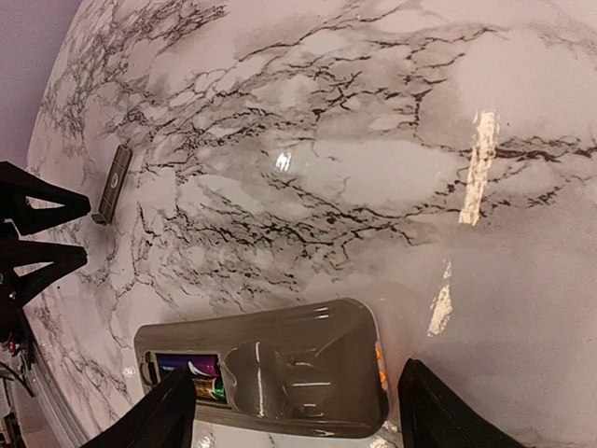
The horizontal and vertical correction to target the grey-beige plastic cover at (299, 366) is 0.1 cm to the right and 0.4 cm up.
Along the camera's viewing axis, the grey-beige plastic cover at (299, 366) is 9.6 cm out.
